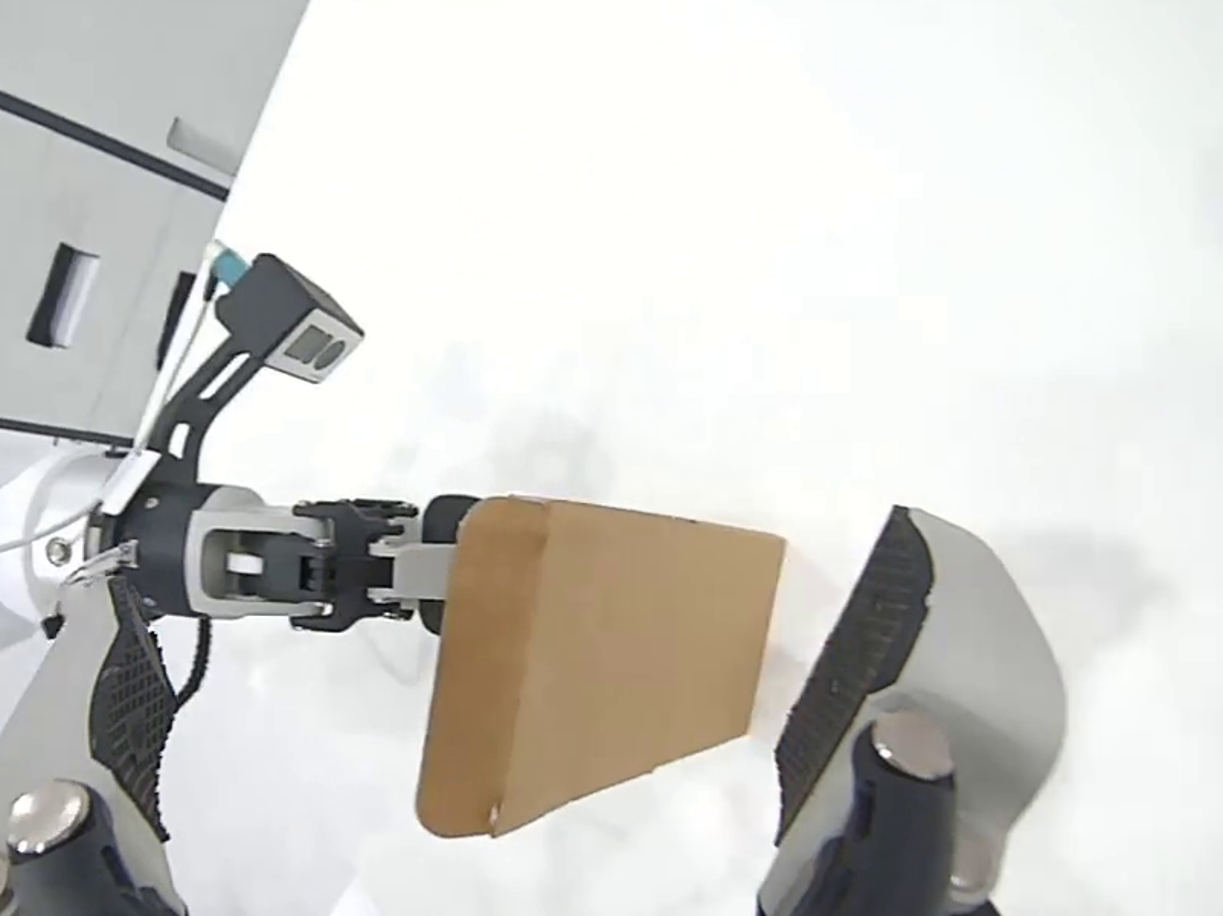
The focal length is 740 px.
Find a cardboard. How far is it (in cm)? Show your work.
Pixel: (600, 639)
Edge pixels: (581, 795), (625, 511)
Span in pixels = √((625 − 581)² + (795 − 511)²) = 287 px
Actual span ≈ 7.5 cm
Depth = focal length × actual span ÷ span in pixels = 740 × 7.5 ÷ 287 = 19.3 cm
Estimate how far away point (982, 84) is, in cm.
24.6
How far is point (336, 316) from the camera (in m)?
0.296
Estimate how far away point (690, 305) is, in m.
0.320
